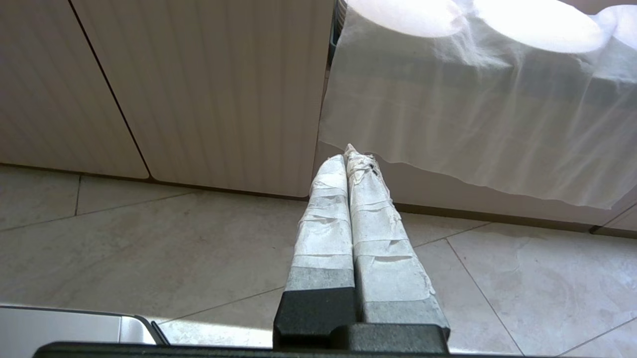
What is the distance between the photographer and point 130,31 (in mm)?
532

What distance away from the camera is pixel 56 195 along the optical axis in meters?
0.834

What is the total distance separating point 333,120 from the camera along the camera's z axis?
0.663m

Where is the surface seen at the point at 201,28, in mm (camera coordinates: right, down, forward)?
(-196, -251, 522)

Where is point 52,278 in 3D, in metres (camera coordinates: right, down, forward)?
(-0.594, 0.218, 0.701)

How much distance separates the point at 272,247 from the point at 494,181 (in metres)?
0.567

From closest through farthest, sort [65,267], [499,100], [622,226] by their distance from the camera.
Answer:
[499,100], [65,267], [622,226]

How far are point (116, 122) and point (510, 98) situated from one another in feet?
2.667

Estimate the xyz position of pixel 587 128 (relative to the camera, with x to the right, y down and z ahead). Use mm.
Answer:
(535, -104, 632)

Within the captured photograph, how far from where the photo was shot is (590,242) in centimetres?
90.7

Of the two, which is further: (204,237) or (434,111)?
(204,237)

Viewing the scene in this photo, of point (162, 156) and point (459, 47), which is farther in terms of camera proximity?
point (162, 156)

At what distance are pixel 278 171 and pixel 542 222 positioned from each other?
2.510ft

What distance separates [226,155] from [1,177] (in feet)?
2.117

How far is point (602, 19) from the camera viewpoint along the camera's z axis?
0.663m

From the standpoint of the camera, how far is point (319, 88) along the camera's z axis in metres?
0.597

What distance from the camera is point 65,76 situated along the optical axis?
0.608 m

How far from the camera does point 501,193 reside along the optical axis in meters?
0.820

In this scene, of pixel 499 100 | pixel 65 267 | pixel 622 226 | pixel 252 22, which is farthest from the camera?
pixel 622 226

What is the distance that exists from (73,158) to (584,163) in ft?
3.948

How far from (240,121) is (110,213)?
456mm

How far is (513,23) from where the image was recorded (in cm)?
60.1
